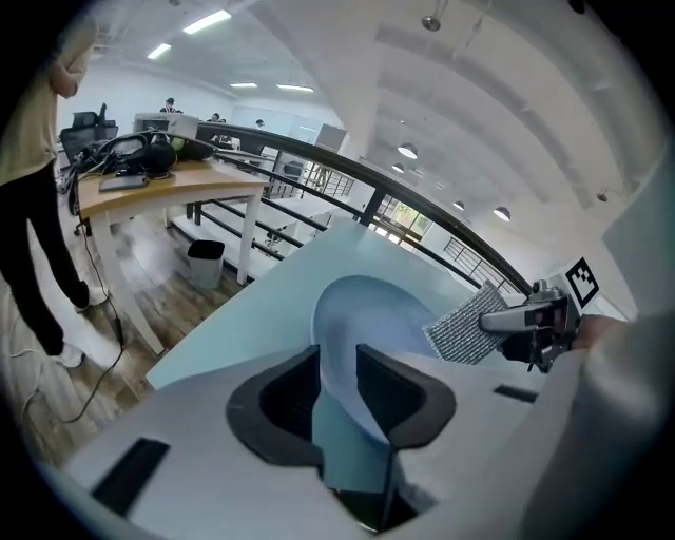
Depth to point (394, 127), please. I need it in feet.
14.6
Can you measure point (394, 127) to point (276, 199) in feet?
16.8
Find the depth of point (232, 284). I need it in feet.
3.5
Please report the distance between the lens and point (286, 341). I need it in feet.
0.5
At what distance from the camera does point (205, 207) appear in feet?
4.7
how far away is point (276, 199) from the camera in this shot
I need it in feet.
9.9
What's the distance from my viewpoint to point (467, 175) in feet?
15.7
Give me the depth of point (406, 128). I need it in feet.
13.8
